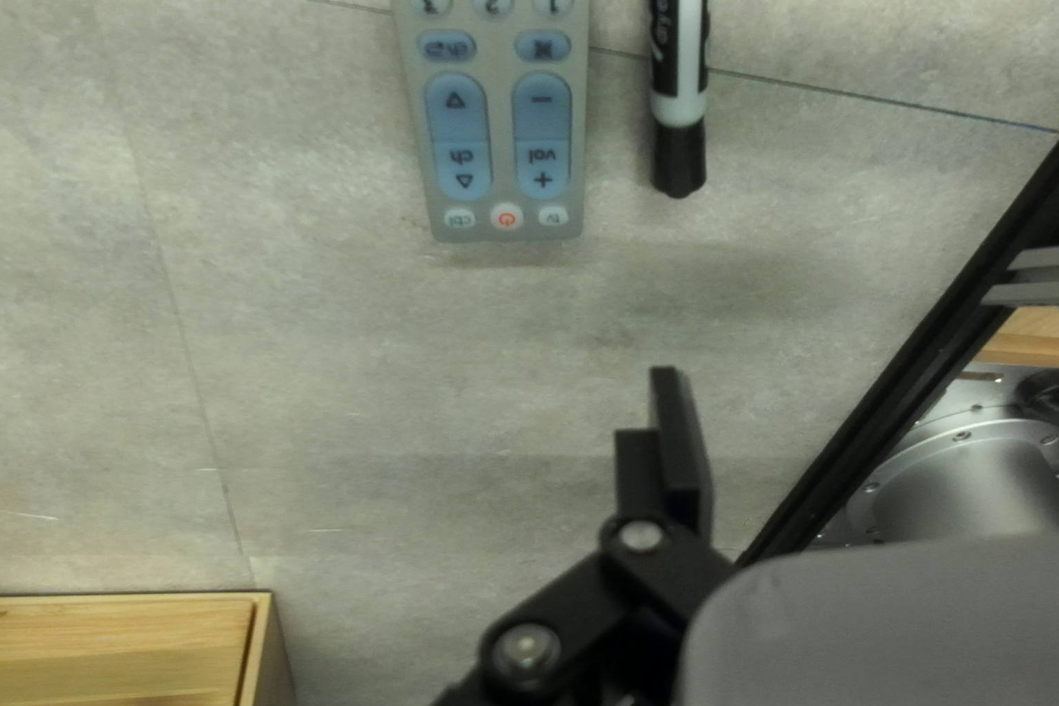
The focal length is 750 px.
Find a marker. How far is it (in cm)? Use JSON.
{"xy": [679, 105], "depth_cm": 21.1}
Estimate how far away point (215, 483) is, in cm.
35.0
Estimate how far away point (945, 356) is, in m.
0.32
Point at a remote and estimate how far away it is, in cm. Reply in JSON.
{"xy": [506, 125], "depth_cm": 20.3}
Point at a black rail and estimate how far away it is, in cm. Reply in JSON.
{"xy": [935, 312], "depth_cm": 31.7}
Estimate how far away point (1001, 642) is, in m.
0.07
